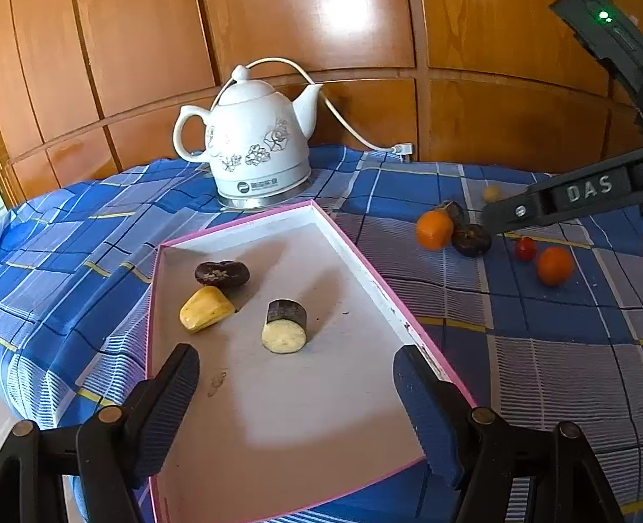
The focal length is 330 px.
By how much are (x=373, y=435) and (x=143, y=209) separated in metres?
0.465

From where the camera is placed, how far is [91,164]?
2.500 feet

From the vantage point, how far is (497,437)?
0.066 m

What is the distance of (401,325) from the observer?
0.765ft

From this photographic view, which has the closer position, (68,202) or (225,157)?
(225,157)

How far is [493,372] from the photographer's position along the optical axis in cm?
20.6

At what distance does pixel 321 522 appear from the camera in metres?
0.141

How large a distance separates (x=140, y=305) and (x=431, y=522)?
31.7 centimetres

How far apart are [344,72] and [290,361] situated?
49.1cm

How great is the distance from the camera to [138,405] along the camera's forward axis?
0.073 m

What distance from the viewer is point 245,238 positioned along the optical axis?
14.61 inches

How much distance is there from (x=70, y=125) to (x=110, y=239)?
2.084 ft

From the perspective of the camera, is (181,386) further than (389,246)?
No

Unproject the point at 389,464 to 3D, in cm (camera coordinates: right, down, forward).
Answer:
(4.3, 11.9, 16.4)

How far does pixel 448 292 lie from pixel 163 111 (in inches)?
26.99

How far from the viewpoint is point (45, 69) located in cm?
57.4

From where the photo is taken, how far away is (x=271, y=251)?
35.0cm

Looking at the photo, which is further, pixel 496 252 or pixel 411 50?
pixel 411 50

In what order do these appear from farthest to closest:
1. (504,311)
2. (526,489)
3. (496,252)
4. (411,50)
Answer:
1. (411,50)
2. (496,252)
3. (504,311)
4. (526,489)

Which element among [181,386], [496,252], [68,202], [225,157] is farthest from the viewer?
[68,202]

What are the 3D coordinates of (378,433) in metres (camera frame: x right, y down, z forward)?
(0.037, 0.106, 0.181)

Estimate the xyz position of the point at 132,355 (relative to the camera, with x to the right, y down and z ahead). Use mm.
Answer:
(-155, 79, 229)
